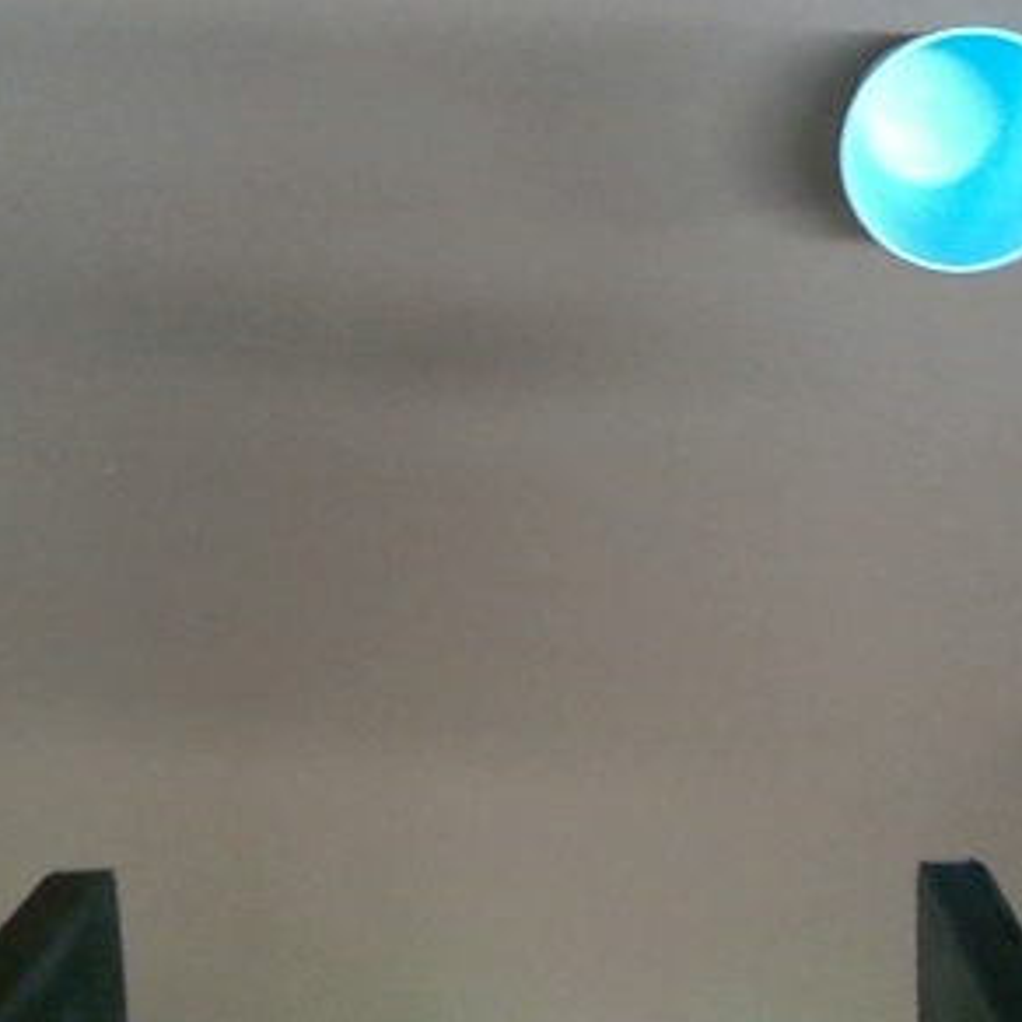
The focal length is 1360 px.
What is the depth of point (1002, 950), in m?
0.126
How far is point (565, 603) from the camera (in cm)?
57.2
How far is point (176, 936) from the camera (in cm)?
65.3
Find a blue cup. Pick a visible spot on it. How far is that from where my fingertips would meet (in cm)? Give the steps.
Where the fingertips would meet: at (525, 883), depth ≈ 16.4 cm
Blue cup: at (967, 141), depth ≈ 48.5 cm
Ahead = object depth − fingertip depth = 48.5 − 16.4 = 32.1 cm
Right of the fingertips ≈ 13.7 cm
Down from the fingertips ≈ -14.9 cm
Straight-line distance = √(ahead² + right² + down²) = √(32.1² + 13.7² + (-14.9)²) = 37.9 cm
